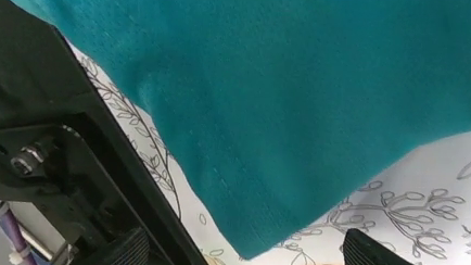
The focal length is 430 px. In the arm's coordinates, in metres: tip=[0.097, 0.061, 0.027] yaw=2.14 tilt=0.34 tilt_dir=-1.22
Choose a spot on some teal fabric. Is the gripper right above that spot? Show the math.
Teal fabric: at (401, 3)
Going straight down, the gripper lands at: (261, 194)
Error right in the picture ≈ 0.032 m
Error up in the picture ≈ 0.079 m
Picture right, in the arm's axes = (cos(yaw), sin(yaw)) = (cos(2.14), sin(2.14)) = (-0.539, 0.842)
Picture up, in the arm's axes = (-sin(yaw), cos(yaw)) = (-0.842, -0.539)
Move = error right × picture right + error up × picture up = 0.032 × (-0.539, 0.842) + 0.079 × (-0.842, -0.539) = (-0.084, -0.016) m
Target = tip + move = (0.097, 0.061) + (-0.084, -0.016) = (0.013, 0.045) m
Distance to move = √((-0.084)² + (-0.016)²) = 0.086 m
Lined up (within 0.02 m)? 0.086 ≥ 0.02, so no
